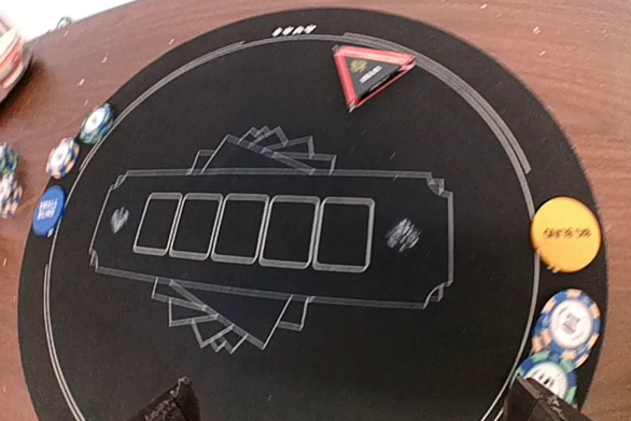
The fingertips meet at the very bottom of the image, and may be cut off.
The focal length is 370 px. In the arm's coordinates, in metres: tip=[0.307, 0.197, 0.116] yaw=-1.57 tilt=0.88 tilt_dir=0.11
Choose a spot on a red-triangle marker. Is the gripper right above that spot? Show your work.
Red-triangle marker: at (367, 70)
Spot straight below the gripper: (380, 394)
Error right in the picture ~ 0.002 m
Error up in the picture ~ 0.230 m
Picture right, in the arm's axes = (cos(yaw), sin(yaw)) = (cos(-1.57), sin(-1.57)) = (0.001, -1.000)
Picture up, in the arm's axes = (-sin(yaw), cos(yaw)) = (1.000, 0.001)
Move = error right * picture right + error up * picture up = 0.002 * (0.001, -1.000) + 0.230 * (1.000, 0.001) = (0.230, -0.002) m
Goal = tip + move = (0.307, 0.197) + (0.230, -0.002) = (0.537, 0.195) m
Distance to move = sqrt(0.230**2 + (-0.002)**2) = 0.230 m
Lined up (within 0.02 m)? 0.230 >= 0.02, so no
